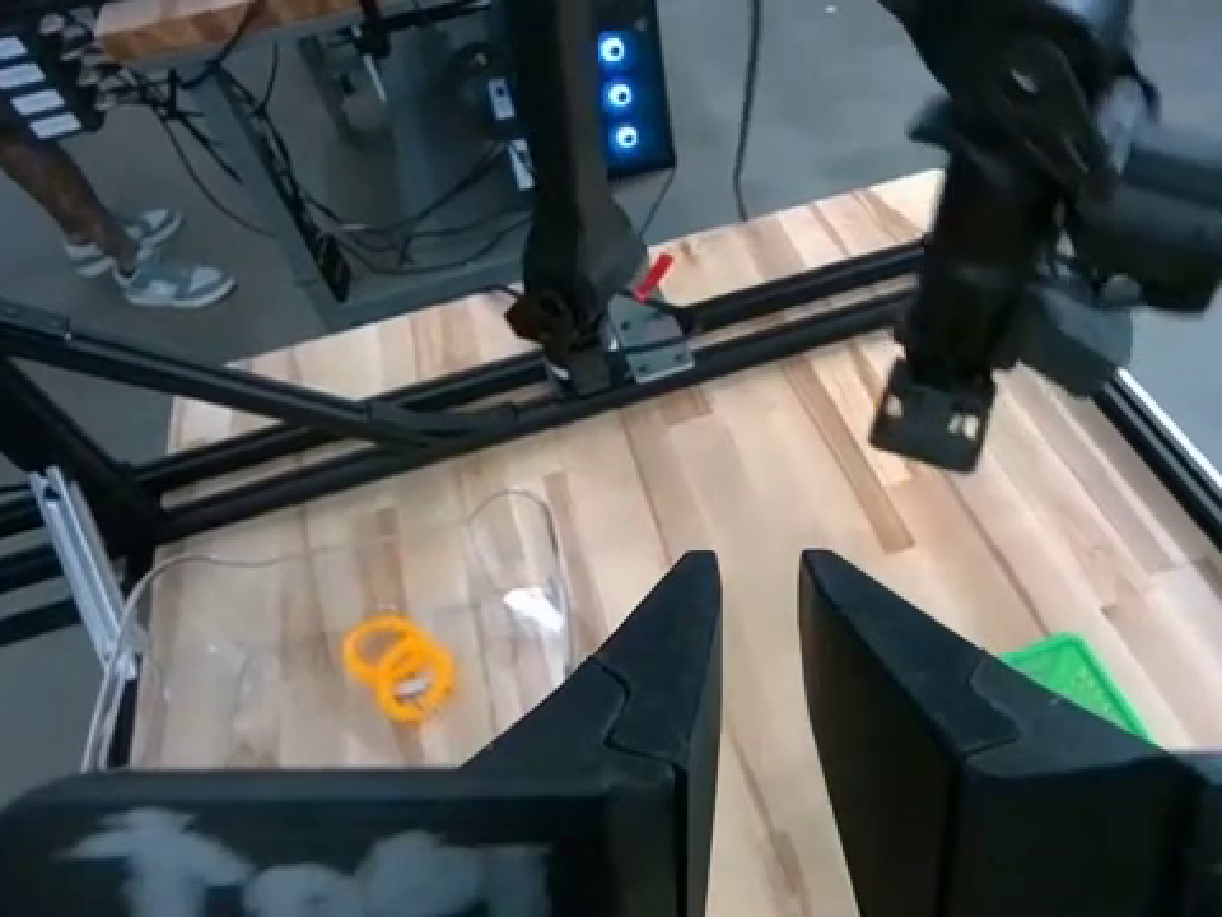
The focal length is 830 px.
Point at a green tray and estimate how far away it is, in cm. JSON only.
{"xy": [1060, 661], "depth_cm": 47.0}
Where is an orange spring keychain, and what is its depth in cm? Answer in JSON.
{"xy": [413, 663], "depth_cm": 54.5}
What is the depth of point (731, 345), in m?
0.683
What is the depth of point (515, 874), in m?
0.036
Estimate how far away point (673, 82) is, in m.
2.638
